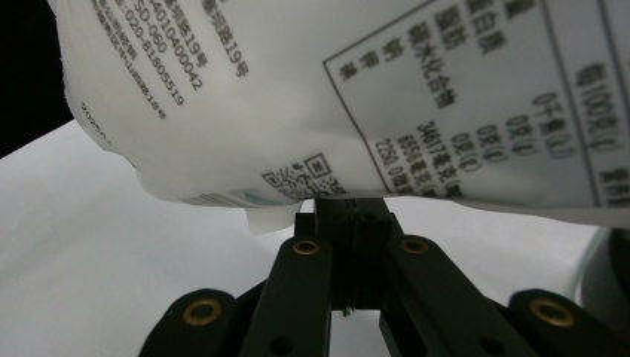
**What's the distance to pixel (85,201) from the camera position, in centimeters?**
Looks like 22.5 cm.

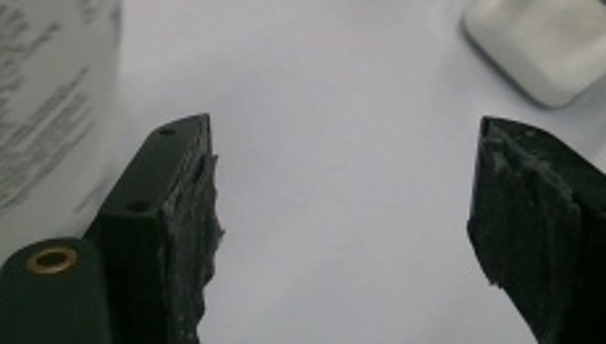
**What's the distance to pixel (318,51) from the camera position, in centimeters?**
Looks like 26.4 cm.

